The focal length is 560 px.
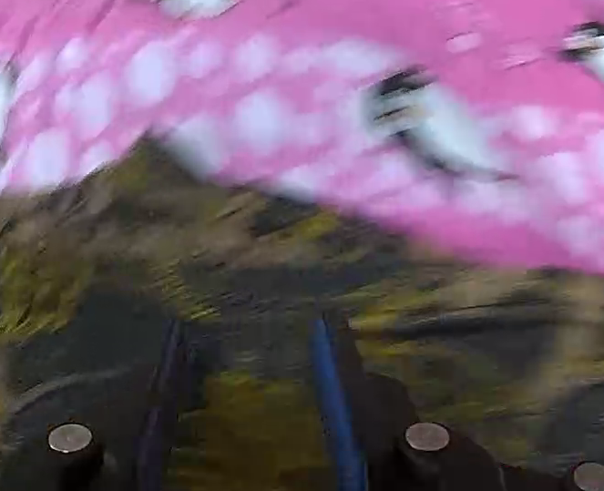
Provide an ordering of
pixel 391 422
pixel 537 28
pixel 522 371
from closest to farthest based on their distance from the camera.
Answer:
pixel 391 422 < pixel 522 371 < pixel 537 28

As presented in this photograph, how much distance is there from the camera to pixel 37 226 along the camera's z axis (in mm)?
177

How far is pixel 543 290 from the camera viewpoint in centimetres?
15.6

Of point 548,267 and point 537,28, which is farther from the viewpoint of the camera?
point 537,28

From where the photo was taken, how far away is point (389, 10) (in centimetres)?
21.7

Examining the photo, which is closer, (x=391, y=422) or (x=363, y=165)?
(x=391, y=422)

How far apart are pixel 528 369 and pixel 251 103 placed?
4.84 inches

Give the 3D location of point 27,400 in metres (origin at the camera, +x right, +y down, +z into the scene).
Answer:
(-0.083, 0.050, 0.154)

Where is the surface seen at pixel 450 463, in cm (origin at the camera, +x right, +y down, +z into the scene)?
(2.2, 3.1, 7.4)

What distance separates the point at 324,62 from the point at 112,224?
91mm

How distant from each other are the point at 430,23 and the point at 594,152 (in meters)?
0.088

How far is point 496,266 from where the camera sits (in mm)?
163

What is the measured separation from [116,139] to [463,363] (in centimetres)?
13.7

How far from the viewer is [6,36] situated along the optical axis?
209mm

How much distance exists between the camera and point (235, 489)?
14.2cm

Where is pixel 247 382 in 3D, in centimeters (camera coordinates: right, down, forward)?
(-1.5, 3.9, 15.5)

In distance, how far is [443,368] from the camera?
0.498 feet

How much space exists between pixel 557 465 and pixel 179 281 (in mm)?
124

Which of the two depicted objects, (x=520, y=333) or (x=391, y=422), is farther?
(x=520, y=333)

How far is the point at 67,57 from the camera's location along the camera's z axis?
20.0 centimetres

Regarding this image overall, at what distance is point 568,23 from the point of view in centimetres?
22.4

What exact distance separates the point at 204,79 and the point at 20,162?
0.260 feet

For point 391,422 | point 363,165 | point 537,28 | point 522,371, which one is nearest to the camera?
point 391,422
